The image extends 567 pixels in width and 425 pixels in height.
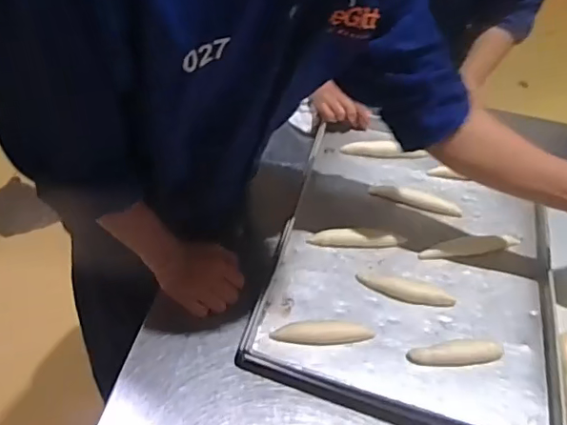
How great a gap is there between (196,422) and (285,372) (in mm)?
127

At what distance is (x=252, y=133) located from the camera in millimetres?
601

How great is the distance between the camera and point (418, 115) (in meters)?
0.721

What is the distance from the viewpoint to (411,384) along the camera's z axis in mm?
705

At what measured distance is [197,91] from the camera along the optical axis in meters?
0.508

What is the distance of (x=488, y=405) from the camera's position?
69.5cm

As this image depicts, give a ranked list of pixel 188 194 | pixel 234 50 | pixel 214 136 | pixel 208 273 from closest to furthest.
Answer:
pixel 234 50 < pixel 214 136 < pixel 188 194 < pixel 208 273

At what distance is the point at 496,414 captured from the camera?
0.683 metres

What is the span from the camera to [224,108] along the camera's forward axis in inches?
21.54

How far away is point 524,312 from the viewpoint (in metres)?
0.791

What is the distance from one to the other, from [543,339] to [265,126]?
1.551ft

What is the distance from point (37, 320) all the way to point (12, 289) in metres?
0.173

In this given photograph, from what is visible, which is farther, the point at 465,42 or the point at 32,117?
the point at 465,42

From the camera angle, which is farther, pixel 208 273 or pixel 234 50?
pixel 208 273

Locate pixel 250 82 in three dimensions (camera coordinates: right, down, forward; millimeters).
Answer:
(-34, -130, 526)

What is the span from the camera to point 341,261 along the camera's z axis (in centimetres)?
83.6

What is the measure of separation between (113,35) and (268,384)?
47.3 cm

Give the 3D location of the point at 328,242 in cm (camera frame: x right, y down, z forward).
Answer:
(6.9, 4.6, 85.7)

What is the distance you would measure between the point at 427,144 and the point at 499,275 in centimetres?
23.5

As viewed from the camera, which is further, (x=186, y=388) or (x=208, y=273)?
(x=208, y=273)

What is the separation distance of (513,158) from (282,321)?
1.232ft

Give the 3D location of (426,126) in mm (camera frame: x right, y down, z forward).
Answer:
(189, -116, 724)

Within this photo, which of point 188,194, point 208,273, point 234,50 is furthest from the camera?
point 208,273
